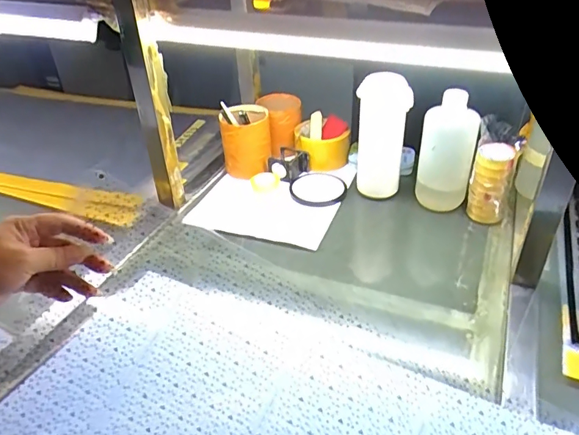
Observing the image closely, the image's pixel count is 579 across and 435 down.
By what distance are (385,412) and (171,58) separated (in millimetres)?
587

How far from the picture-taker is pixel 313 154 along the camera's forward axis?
79.9 cm

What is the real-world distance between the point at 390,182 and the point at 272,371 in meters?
0.397

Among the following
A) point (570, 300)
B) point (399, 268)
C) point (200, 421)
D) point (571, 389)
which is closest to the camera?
point (200, 421)

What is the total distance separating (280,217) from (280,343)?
36.8 centimetres

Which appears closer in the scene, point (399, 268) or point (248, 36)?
point (248, 36)

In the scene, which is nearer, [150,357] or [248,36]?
[150,357]

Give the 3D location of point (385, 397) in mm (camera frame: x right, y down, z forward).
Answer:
(84, 157, 413)

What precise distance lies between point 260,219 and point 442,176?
29.2cm

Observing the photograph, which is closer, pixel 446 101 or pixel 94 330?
pixel 94 330

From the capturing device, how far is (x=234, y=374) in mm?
426

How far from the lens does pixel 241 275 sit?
46.1cm

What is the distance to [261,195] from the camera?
0.764 m

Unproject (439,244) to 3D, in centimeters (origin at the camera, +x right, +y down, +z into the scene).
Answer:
(23.9, 4.3, 75.5)

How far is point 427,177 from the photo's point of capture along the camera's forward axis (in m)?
0.686

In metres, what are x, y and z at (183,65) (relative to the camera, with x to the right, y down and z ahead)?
(-0.173, -0.248, 0.775)

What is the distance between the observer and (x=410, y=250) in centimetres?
76.9

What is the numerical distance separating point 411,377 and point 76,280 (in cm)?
32.6

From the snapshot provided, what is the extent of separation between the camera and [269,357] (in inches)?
17.02

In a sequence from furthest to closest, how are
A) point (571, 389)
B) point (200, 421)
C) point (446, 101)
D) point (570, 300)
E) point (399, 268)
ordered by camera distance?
1. point (399, 268)
2. point (446, 101)
3. point (570, 300)
4. point (571, 389)
5. point (200, 421)

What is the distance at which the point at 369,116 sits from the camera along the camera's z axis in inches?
27.25

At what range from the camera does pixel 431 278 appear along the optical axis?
0.790 meters

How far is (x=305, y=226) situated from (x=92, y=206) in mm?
344
